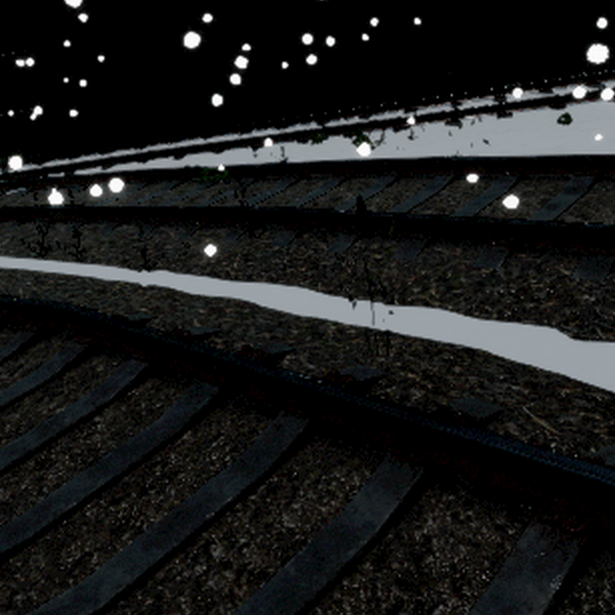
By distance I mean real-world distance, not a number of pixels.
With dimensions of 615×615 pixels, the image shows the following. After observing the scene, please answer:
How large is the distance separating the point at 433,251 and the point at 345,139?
6493mm

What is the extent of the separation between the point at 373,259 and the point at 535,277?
1.41 meters

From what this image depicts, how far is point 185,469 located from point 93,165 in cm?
1082

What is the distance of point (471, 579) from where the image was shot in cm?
267

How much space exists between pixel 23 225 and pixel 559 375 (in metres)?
8.07

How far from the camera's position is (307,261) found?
6105 millimetres

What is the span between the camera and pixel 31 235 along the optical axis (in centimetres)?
885

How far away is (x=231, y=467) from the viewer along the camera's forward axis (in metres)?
3.38

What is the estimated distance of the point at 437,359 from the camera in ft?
13.8

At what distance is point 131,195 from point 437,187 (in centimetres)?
518

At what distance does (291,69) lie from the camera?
51.6 ft

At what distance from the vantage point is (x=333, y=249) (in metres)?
6.16

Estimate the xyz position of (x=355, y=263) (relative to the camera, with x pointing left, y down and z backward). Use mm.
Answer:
(-410, -436, -5834)

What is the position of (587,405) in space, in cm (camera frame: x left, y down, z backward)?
(-141, 46, -357)

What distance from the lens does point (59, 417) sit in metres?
4.07

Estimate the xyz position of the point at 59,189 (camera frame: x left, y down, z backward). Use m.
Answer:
(4.80, -2.29, -11.75)

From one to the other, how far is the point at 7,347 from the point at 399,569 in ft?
12.3

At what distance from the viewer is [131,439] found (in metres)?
3.74
